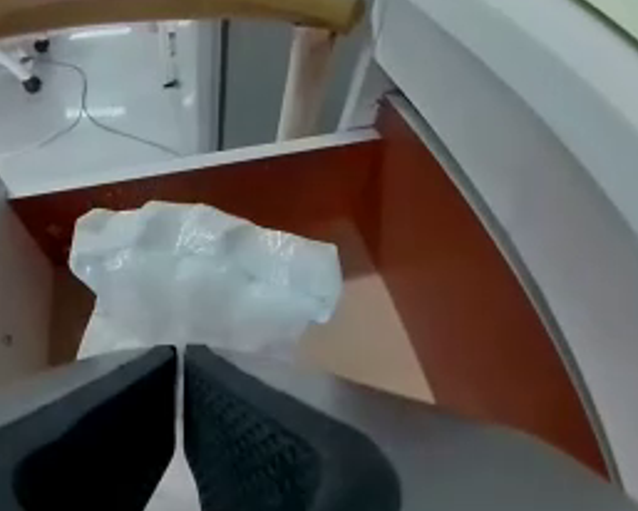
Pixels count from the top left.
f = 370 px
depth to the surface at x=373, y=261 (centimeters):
33.8
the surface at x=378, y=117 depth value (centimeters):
27.1
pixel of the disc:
can't see any disc
